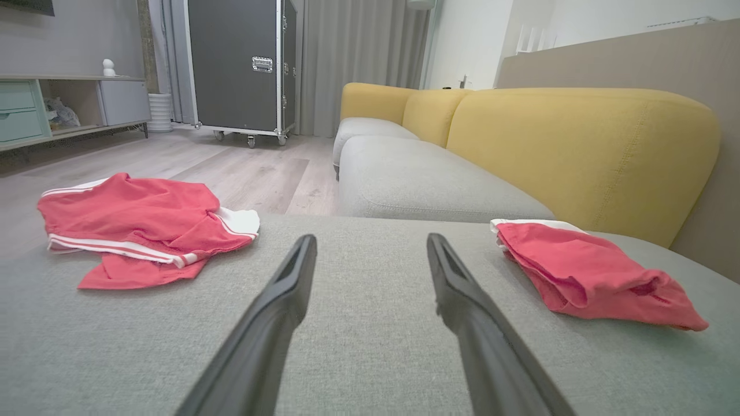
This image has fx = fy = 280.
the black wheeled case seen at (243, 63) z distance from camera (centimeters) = 226.1
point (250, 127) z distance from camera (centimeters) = 247.5
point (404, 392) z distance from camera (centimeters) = 19.8
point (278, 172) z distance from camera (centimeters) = 196.8
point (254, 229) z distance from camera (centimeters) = 36.4
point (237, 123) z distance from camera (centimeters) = 244.6
